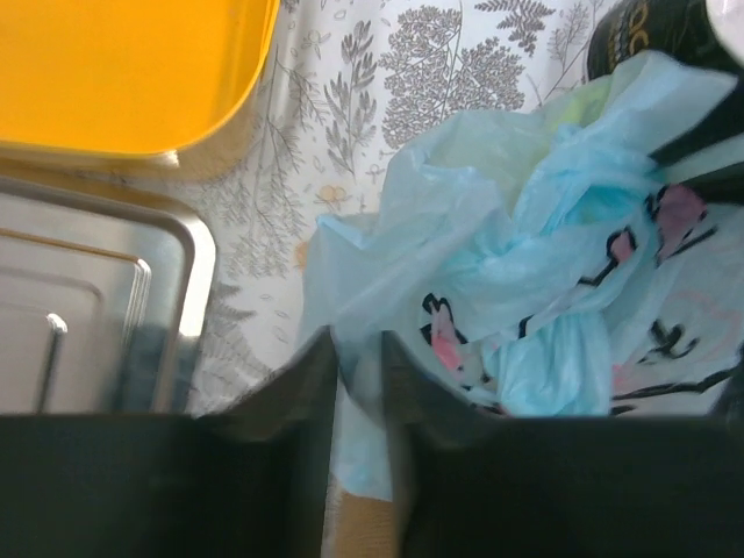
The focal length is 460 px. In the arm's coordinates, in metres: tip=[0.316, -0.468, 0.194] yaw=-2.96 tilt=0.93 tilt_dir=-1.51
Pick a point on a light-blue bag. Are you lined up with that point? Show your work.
Light-blue bag: pixel (486, 241)
Where the gripper would land if lowered vertically: (358, 338)
Offset right in the picture ≈ 0.047 m
Offset up in the picture ≈ 0.034 m
Picture right, in the arm's axes = (cos(yaw), sin(yaw)) = (cos(-2.96), sin(-2.96)) = (-0.984, -0.181)
Picture up, in the arm's axes = (-sin(yaw), cos(yaw)) = (0.181, -0.984)
Move = offset right × picture right + offset up × picture up = 0.047 × (-0.984, -0.181) + 0.034 × (0.181, -0.984) = (-0.040, -0.042) m
Target = tip + move = (0.316, -0.468) + (-0.040, -0.042) = (0.276, -0.510) m
Length of the move = √((-0.040)² + (-0.042)²) = 0.058 m
Lined up (within 0.02 m)? 0.058 ≥ 0.02, so no
